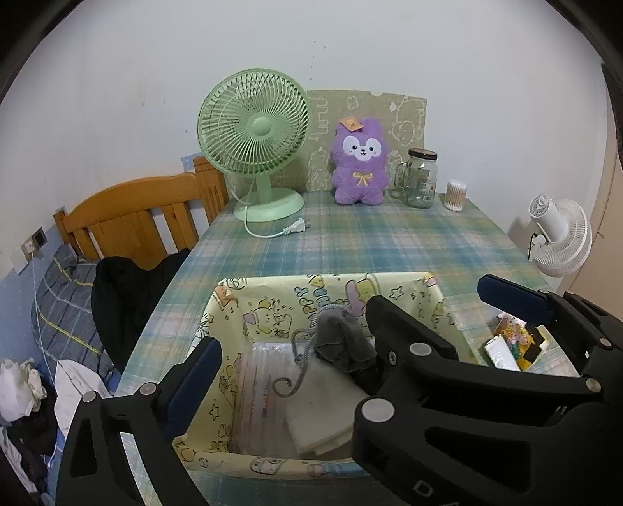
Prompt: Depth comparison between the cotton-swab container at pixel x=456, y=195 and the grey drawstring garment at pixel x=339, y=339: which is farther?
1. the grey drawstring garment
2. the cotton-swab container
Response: 2

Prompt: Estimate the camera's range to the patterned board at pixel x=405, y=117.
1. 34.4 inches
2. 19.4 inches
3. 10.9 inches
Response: 2

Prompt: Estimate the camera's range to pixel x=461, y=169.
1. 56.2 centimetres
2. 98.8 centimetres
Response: 1

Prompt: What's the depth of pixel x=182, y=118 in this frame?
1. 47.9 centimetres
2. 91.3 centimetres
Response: 1

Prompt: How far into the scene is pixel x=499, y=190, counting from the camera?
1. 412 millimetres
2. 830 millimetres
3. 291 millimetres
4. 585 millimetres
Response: 4

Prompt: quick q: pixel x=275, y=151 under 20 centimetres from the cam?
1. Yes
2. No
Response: 2

